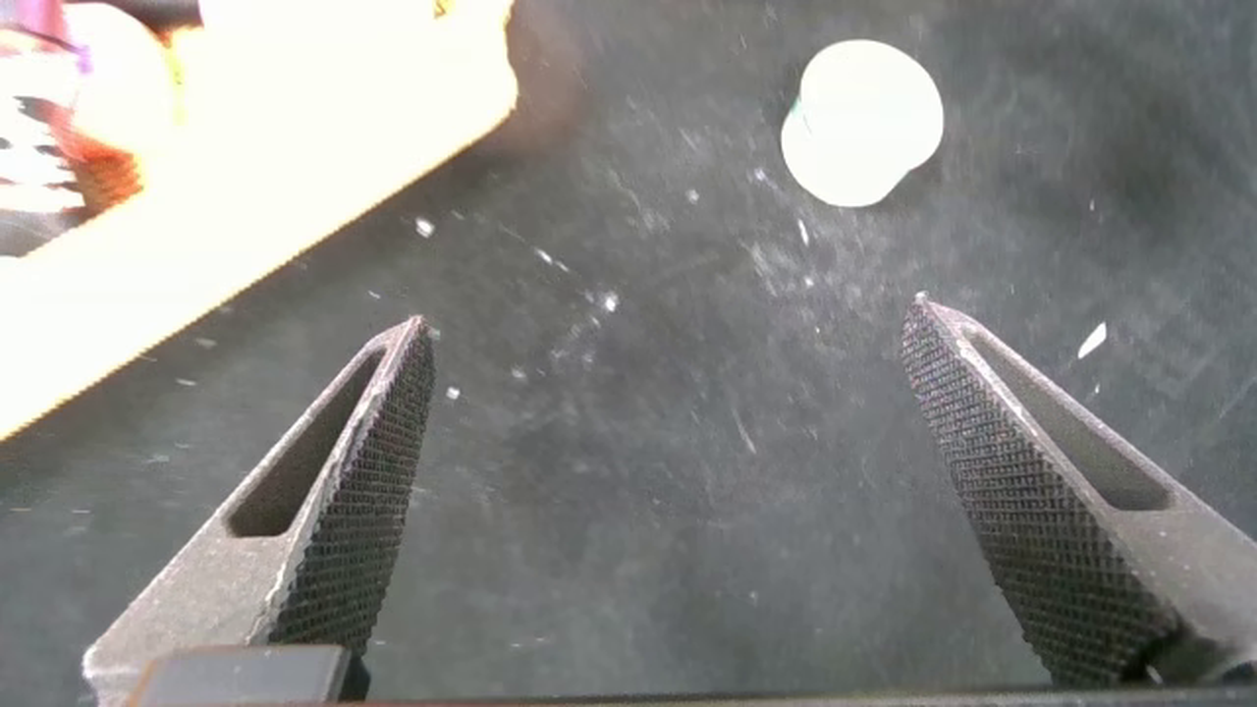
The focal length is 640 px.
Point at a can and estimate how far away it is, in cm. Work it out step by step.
Pixel: (861, 124)
Endpoints: (834, 204), (894, 48)
Apparent size = √((894 - 834)² + (204 - 48)²) = 167 px
Actual size ≈ 7.4 cm
Depth = focal length × actual size / apparent size = 640 × 7.4 / 167 = 28.4 cm
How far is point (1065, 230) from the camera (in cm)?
32.0
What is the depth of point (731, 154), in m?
0.31
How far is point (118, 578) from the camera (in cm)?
23.5
